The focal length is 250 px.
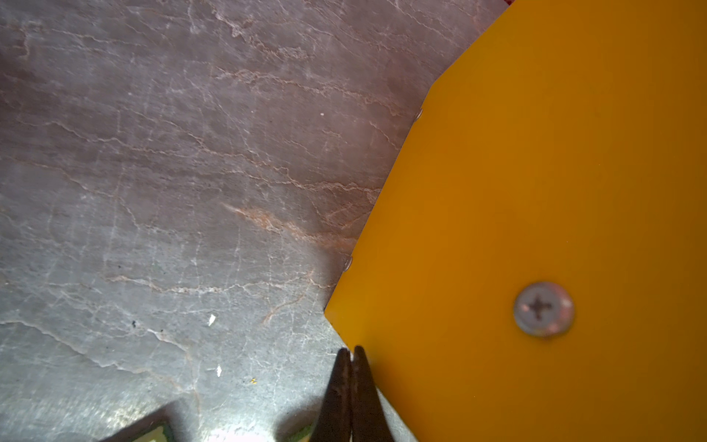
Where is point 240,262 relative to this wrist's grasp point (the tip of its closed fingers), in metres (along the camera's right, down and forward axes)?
(-0.071, -0.025, 0.068)

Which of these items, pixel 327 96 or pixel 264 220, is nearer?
pixel 264 220

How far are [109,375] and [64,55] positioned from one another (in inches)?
6.81

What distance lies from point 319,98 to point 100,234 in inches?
6.23

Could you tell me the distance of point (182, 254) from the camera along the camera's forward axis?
0.153 m

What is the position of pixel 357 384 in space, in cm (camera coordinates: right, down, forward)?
(0.2, 4.6, 7.4)

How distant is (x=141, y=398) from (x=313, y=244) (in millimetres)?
126

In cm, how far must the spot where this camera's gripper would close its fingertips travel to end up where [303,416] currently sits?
10.4

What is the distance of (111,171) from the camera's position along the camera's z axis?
0.146 meters

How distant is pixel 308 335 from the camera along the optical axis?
170 millimetres

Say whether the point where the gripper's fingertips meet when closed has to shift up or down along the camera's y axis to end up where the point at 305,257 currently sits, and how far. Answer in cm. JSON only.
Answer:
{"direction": "up", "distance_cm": 2.6}

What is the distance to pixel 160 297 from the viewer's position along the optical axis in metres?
0.147

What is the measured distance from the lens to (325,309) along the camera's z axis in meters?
0.175

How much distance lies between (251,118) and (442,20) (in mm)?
196

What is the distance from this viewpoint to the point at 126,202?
0.482ft

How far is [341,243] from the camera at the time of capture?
7.18 inches

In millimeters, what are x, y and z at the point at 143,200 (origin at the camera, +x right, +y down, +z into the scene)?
(-124, -11, 149)

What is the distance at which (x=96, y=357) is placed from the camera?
0.136m

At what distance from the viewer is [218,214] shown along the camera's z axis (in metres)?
0.161

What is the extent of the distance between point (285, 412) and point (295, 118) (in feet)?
0.612

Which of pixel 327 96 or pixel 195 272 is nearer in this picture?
pixel 195 272

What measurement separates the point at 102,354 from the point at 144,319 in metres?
0.025

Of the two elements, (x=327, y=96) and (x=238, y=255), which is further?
(x=327, y=96)

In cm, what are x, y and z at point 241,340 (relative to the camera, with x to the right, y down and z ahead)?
(-6.9, 7.2, 15.8)

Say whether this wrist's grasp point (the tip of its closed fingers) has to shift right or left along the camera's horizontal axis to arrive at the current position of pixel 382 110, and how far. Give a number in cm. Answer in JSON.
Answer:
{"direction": "right", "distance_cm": 2.7}
